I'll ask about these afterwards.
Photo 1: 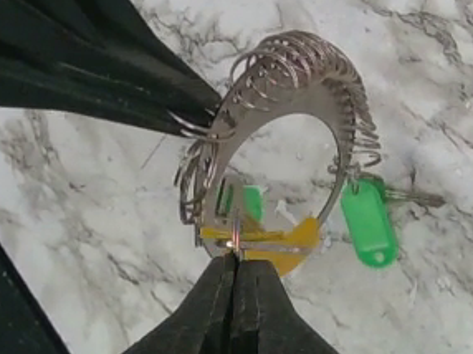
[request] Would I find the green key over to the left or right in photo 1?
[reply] Right.
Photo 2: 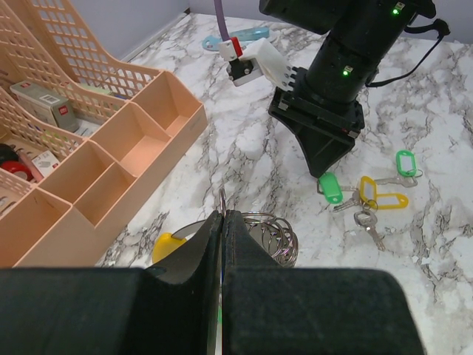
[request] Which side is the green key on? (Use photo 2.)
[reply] Right.
